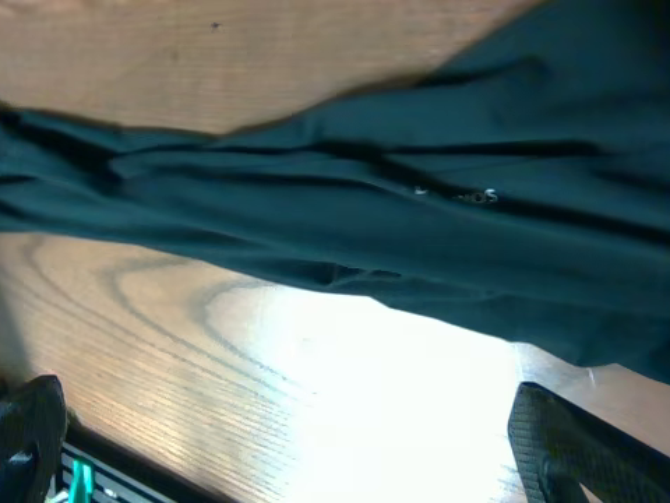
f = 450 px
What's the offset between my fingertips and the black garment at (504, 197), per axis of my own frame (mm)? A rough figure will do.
Right: 107 millimetres / up: 2 millimetres / forward: 143 millimetres.

